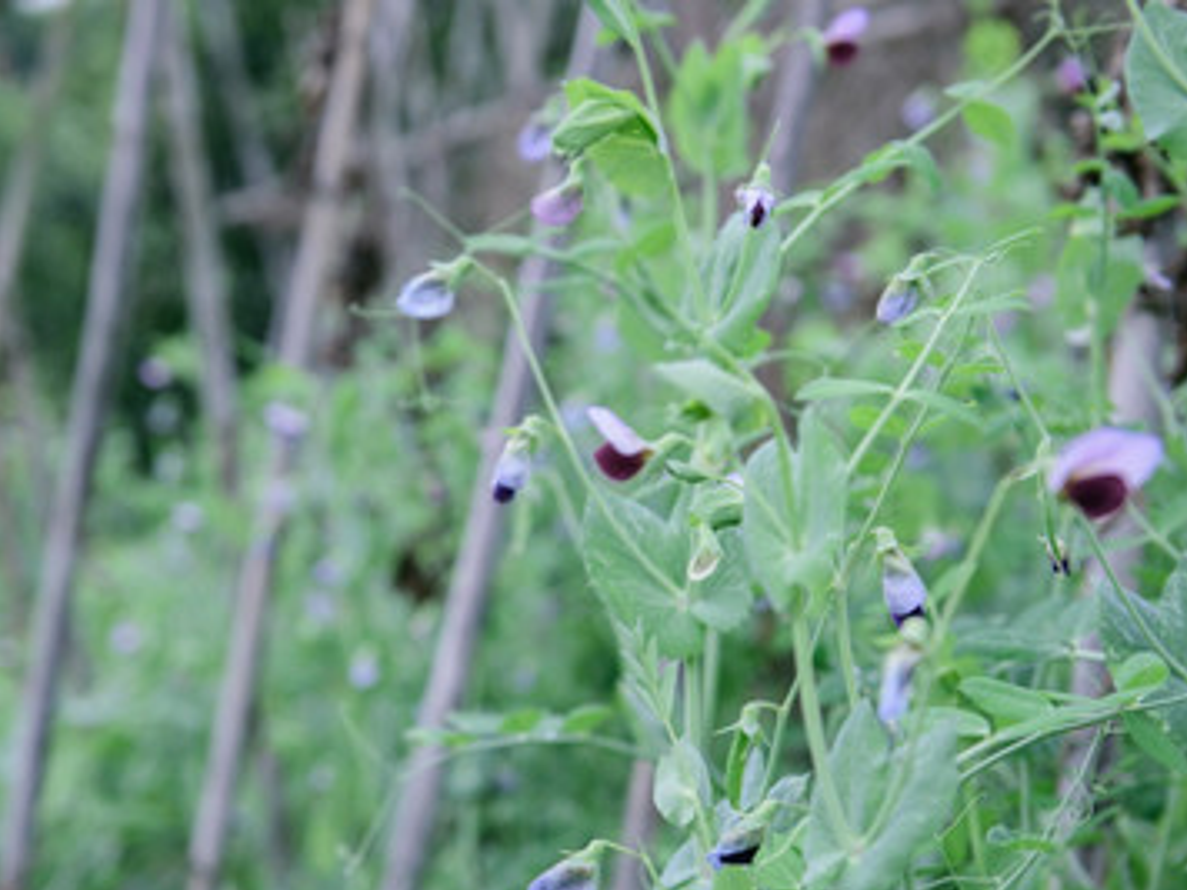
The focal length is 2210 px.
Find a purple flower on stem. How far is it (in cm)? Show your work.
Position in the image: (1105, 468)
Endpoints: (1055, 491), (1161, 445)
Apparent size = sqrt((1161 - 1055)^2 + (491 - 445)^2) = 116 px
True size: about 3.5 cm
Depth = focal length * true size / apparent size = 2210 * 3.5 / 116 = 66.7 cm
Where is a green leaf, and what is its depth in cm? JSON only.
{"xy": [881, 805], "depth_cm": 71.5}
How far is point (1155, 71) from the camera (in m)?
0.807
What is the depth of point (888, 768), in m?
0.721
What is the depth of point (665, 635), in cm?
79.1
